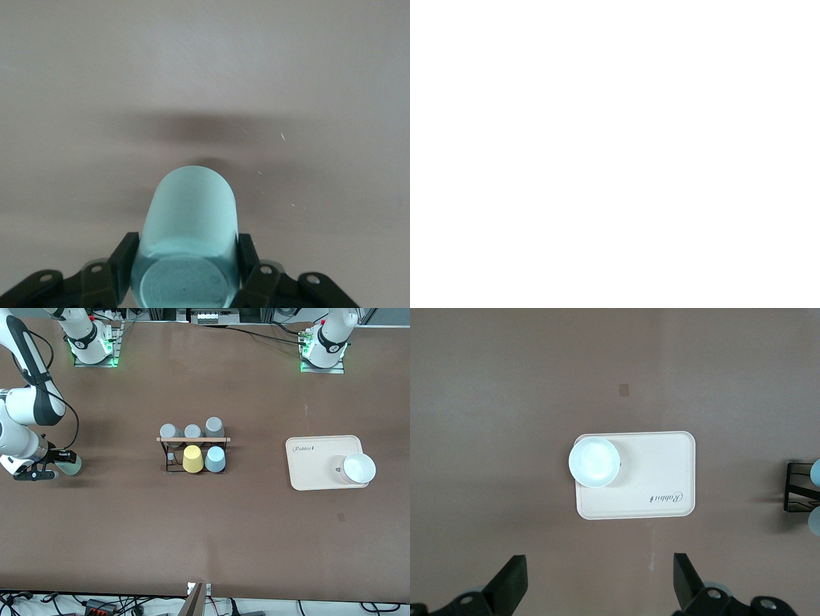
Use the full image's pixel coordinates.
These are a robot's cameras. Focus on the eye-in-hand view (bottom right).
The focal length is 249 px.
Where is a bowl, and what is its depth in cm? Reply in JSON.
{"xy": [595, 460], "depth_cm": 61.4}
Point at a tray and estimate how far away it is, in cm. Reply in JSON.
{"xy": [660, 481], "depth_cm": 64.0}
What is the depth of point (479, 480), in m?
0.632
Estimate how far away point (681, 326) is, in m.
0.600
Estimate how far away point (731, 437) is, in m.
0.633
